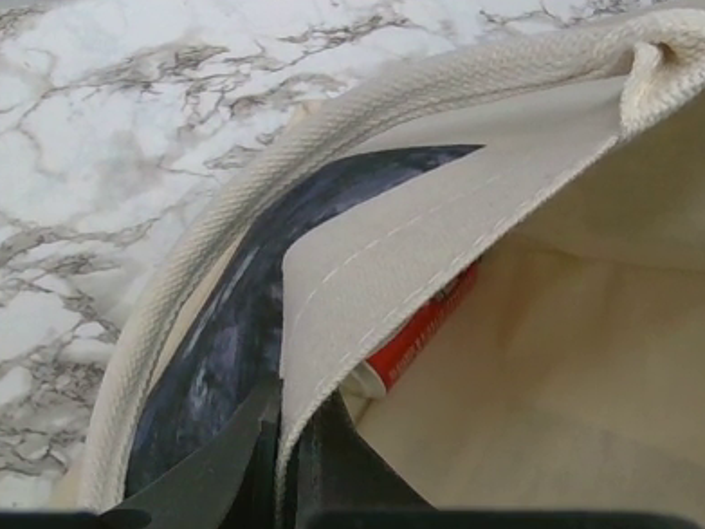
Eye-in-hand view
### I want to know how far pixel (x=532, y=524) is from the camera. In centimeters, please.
3 centimeters

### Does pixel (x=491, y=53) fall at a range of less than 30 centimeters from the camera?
yes

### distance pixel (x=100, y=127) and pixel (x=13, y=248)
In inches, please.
4 inches

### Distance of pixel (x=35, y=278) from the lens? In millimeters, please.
440 millimeters

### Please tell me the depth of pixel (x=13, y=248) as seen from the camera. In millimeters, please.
446 millimeters

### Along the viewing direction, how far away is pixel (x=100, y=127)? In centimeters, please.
49 centimeters

